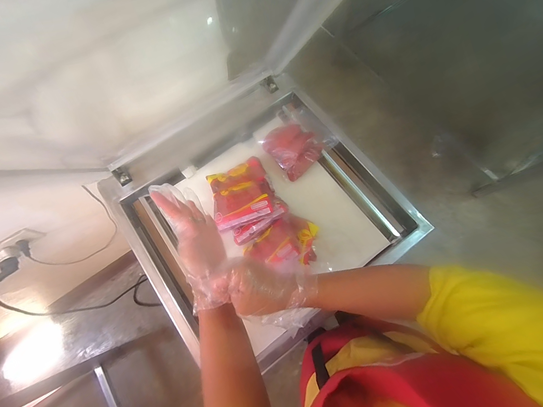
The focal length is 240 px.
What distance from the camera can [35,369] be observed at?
1167 mm

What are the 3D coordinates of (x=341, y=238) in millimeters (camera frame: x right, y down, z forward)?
(164, 81, 574)

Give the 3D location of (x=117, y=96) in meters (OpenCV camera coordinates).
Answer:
(-0.301, -0.209, 0.478)

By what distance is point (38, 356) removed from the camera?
1.170 metres

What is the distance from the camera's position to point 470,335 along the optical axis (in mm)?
234

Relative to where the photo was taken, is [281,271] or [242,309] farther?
[281,271]

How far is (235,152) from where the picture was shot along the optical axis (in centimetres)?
63.0

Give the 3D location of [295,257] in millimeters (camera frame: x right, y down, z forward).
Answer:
(45, 100, 455)

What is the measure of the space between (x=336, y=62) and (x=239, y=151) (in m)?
1.519

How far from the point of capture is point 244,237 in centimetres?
50.5

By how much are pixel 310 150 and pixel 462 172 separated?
4.240 feet

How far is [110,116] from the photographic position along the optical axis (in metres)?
0.481

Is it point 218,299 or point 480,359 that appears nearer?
point 480,359

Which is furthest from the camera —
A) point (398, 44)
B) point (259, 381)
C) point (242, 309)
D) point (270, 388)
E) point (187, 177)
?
point (398, 44)

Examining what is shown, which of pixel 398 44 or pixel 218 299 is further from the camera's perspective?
pixel 398 44

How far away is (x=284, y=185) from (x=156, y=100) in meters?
0.341

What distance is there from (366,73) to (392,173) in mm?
672

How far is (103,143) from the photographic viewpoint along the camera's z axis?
48.1 centimetres

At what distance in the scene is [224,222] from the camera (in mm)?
506

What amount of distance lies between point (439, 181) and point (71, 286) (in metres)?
1.948

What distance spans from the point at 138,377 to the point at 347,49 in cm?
217.4

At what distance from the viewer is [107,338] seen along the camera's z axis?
116.2 cm

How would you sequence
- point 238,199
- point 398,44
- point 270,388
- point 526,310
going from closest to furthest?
point 526,310 < point 238,199 < point 270,388 < point 398,44
